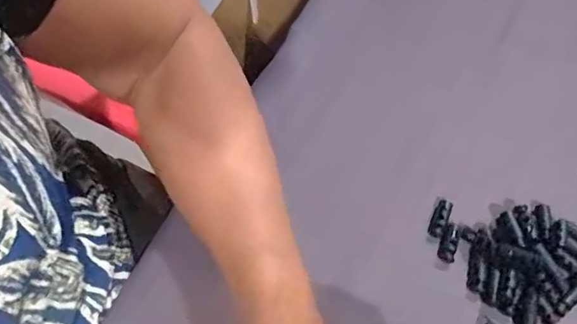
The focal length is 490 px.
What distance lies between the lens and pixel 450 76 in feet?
1.099

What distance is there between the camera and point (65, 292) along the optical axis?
0.945 feet

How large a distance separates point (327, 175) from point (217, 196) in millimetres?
250

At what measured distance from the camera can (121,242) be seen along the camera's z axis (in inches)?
13.82

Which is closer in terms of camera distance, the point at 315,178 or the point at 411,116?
the point at 411,116

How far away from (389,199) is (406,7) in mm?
259

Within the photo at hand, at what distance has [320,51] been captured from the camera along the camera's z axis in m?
0.388

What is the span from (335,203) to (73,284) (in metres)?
0.302

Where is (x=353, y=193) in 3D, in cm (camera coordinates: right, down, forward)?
(6.9, 3.3, 51.5)

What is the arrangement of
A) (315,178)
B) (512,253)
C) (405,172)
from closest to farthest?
(512,253)
(405,172)
(315,178)

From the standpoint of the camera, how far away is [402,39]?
315 millimetres

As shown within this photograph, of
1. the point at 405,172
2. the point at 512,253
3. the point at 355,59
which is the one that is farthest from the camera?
the point at 405,172

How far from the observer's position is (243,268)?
0.254m

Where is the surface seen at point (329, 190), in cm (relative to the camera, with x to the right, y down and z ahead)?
(4.5, 3.1, 52.7)

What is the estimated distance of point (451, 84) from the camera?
13.47 inches

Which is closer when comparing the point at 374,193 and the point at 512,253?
the point at 512,253

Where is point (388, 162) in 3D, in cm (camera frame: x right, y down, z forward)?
(9.5, 0.1, 46.4)

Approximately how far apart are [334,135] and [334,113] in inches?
1.18

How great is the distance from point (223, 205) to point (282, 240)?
0.041 metres

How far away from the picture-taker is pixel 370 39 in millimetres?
334

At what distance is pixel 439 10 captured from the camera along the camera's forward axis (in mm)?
261

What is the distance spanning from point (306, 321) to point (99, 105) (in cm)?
24.8
